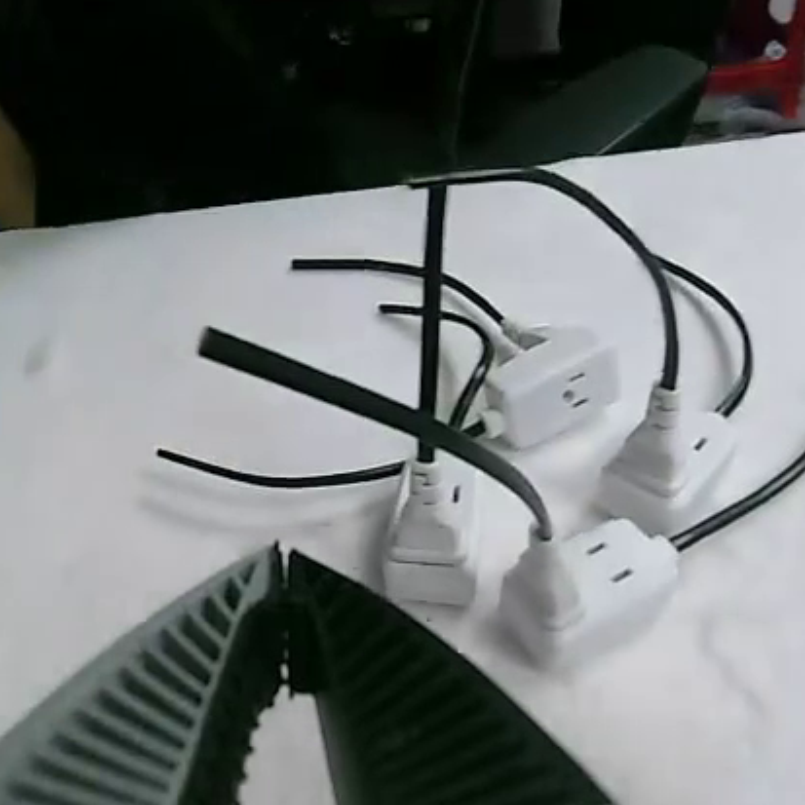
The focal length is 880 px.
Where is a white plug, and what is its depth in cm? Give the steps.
Pixel: (587, 593)
Opposite edges: (505, 624), (669, 542)
Size in the image = sqrt((669 - 505)^2 + (624 - 542)^2) = 183 px
Actual size: about 5.8 cm
Depth = focal length * actual size / size in the image = 880 * 5.8 / 183 = 27.9 cm
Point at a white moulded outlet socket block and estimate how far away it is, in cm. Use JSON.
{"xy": [431, 564], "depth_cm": 27.3}
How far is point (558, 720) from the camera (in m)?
0.26
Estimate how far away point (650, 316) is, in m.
0.38
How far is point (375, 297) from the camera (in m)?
0.41
